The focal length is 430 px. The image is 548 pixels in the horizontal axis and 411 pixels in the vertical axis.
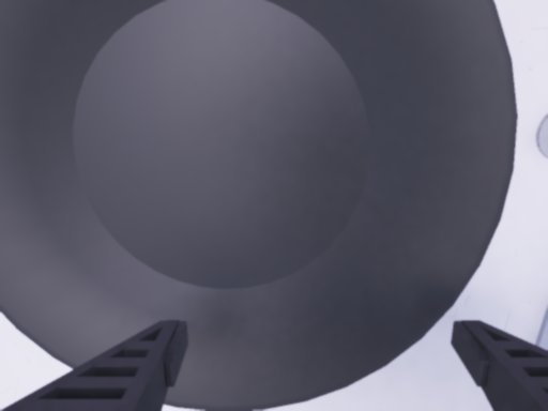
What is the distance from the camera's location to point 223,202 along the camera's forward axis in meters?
0.164

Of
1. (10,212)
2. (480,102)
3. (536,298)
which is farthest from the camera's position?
(536,298)

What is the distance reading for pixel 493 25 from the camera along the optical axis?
0.124 metres

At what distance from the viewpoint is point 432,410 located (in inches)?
7.58

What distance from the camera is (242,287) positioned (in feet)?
0.570

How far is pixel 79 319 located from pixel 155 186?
0.191 feet

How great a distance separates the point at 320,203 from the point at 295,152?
22 millimetres

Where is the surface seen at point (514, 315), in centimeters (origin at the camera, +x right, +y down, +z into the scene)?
(9.9, 4.5, 17.8)

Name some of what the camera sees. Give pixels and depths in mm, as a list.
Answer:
- plate (249,181): 161 mm

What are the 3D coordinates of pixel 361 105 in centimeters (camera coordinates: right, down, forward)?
(3.1, -3.5, 15.2)

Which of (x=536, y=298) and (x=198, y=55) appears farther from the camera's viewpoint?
(x=536, y=298)

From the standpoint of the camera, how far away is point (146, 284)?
172mm

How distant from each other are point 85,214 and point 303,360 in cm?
10.0

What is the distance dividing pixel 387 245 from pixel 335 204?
2.4cm

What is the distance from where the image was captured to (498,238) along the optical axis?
0.169 metres

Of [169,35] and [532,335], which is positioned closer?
[169,35]

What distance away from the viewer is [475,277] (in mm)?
174

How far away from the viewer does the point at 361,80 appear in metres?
0.149
